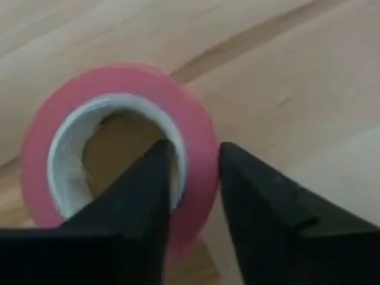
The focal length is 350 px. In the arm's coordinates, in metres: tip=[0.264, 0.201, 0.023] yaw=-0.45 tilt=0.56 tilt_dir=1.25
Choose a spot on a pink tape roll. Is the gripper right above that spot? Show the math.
Pink tape roll: pixel (120, 146)
Spot straight below the gripper: (196, 154)
Offset right in the picture ≈ -0.029 m
Offset up in the picture ≈ 0.004 m
Picture right, in the arm's axes = (cos(yaw), sin(yaw)) = (cos(-0.45), sin(-0.45)) = (0.900, -0.435)
Picture up, in the arm's axes = (-sin(yaw), cos(yaw)) = (0.435, 0.900)
Move = offset right × picture right + offset up × picture up = -0.029 × (0.900, -0.435) + 0.004 × (0.435, 0.900) = (-0.024, 0.016) m
New position = tip + move = (0.264, 0.201) + (-0.024, 0.016) = (0.240, 0.217) m
Distance to move = √((-0.024)² + 0.016²) = 0.029 m
Lined up (within 0.02 m)? 0.029 ≥ 0.02, so no
